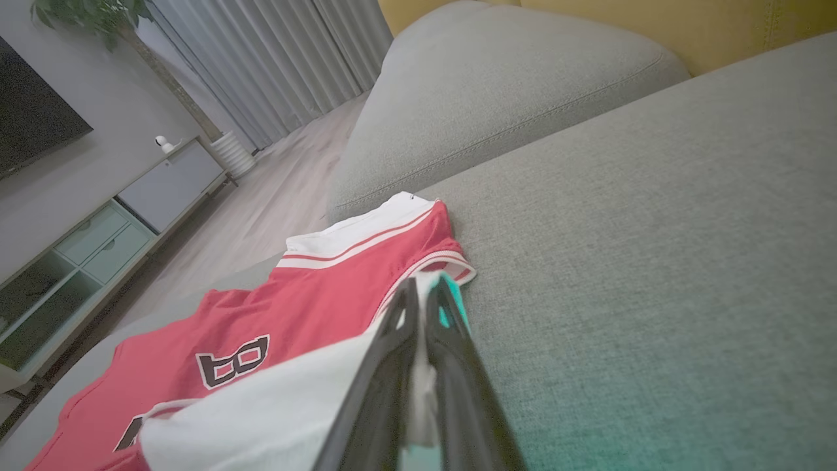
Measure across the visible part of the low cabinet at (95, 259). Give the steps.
Real size: about 36.7 cm
Endpoints: (68, 232), (121, 286)
Apparent size = sqrt((121 - 68)^2 + (286 - 232)^2) = 76 px
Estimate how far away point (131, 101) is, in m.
2.402
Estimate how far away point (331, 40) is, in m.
3.019
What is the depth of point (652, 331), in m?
0.120
